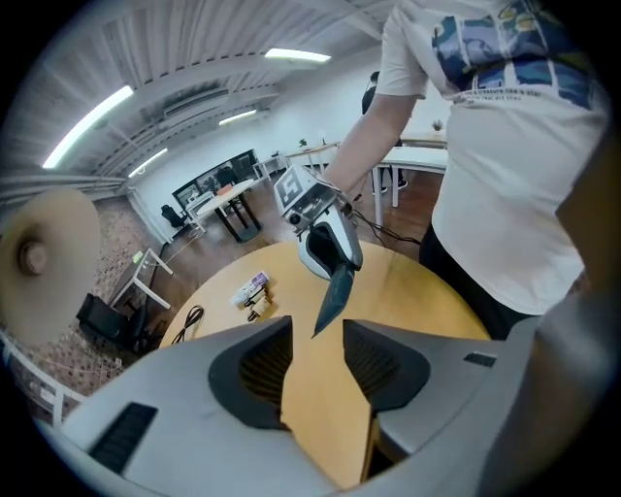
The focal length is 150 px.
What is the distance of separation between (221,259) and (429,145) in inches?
172.74

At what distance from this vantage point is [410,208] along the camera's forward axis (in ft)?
6.067

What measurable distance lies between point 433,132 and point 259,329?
377.6 cm

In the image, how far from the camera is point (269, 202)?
3462 millimetres

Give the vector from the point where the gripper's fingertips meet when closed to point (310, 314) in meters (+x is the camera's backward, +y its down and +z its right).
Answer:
(-0.226, 0.116, -0.016)

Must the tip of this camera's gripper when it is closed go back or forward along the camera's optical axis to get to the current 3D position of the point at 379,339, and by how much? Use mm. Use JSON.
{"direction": "back", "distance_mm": 46}

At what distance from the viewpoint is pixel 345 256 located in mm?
173

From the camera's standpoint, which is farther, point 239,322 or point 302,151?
point 302,151

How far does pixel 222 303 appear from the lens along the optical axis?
431 mm

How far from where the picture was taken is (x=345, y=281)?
0.148 metres

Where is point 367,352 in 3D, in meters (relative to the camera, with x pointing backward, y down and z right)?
(-0.069, 0.061, 0.030)

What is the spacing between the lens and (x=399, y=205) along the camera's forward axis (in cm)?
197.4

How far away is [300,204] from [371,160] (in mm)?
191

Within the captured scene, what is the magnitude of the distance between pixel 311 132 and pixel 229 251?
4.068 m

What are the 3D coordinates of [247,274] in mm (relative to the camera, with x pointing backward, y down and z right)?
(-505, 110, -243)

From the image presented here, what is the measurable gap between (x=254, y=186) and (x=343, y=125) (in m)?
3.951

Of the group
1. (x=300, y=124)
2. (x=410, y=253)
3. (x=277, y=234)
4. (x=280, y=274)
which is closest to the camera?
(x=280, y=274)

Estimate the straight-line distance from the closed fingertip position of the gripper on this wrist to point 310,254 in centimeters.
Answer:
11.7

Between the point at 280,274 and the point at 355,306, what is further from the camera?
the point at 280,274

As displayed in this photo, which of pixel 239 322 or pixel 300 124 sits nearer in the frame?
pixel 239 322

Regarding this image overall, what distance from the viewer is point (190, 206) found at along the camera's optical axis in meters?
3.198

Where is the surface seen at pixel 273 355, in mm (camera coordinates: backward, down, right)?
(-69, 62, -23)

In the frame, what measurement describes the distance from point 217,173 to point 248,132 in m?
2.005

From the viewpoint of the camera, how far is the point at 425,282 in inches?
11.75

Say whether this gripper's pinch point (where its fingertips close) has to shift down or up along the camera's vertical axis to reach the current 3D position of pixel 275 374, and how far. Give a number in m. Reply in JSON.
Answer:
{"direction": "down", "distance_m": 0.024}

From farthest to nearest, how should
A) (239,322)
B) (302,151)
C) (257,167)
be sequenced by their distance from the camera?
(257,167)
(302,151)
(239,322)

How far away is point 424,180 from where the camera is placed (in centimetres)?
236.3
